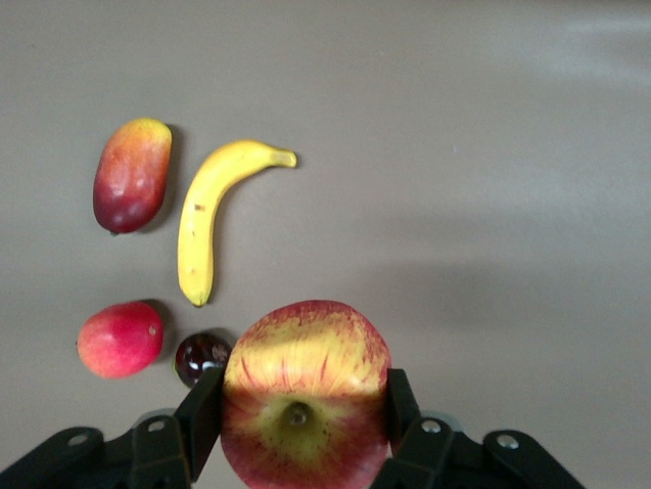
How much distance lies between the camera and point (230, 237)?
1.437ft

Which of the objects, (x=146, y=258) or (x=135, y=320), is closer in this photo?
(x=135, y=320)

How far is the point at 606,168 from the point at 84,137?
571mm

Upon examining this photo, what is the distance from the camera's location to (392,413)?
0.432 feet

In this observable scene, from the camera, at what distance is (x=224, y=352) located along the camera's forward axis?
0.409 meters

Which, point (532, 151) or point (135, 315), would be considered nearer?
point (135, 315)

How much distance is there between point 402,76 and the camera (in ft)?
1.388

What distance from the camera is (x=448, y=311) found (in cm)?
44.2

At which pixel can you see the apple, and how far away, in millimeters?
(307,394), 131 millimeters

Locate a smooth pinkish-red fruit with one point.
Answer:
(119, 338)

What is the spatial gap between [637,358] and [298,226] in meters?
0.413

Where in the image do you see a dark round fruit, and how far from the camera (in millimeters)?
[200, 357], 399 millimeters

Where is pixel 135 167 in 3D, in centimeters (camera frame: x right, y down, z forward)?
(-18.3, -7.4, 38.2)

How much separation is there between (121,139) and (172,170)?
0.205 feet

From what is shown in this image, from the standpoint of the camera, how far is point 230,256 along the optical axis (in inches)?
17.30

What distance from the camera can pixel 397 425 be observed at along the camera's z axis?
124mm

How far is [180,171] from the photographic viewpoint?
1.420 feet

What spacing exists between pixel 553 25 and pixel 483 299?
0.303 meters

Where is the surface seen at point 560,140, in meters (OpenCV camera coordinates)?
(0.256, -0.113, 0.426)
